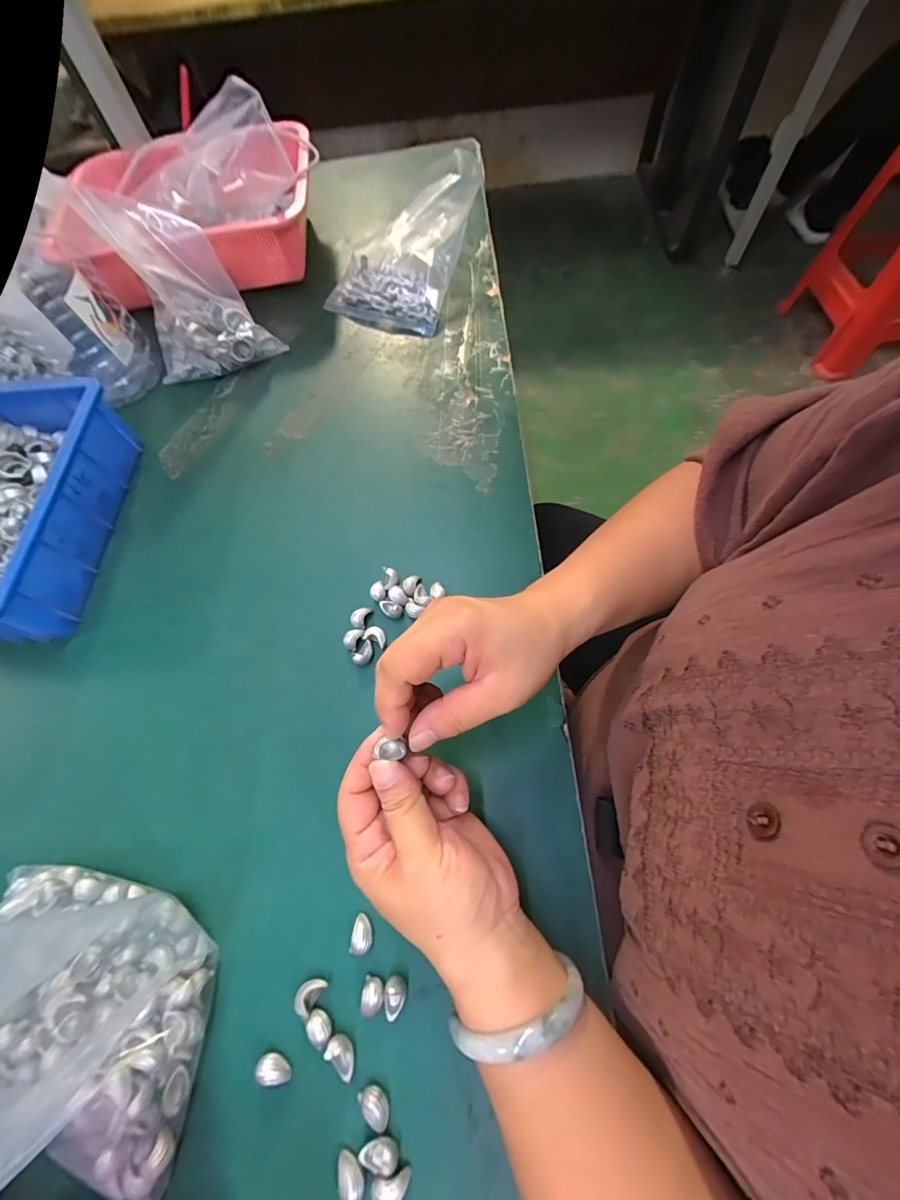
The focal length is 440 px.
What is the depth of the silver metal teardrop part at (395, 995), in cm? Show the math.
Opposite edges: (395, 973), (393, 1022)
Real span ≈ 2.8 cm
Span in the image = √((395 − 393)² + (1022 − 973)²) = 49 px
Depth = focal length × real span ÷ span in the image = 440 × 2.8 ÷ 49 = 25.1 cm
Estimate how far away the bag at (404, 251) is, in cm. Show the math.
Opposite edges: (466, 141), (406, 334)
Real span ≈ 22.8 cm
Span in the image = √((466 − 406)² + (334 − 141)²) = 202 px
Depth = focal length × real span ÷ span in the image = 440 × 22.8 ÷ 202 = 49.7 cm
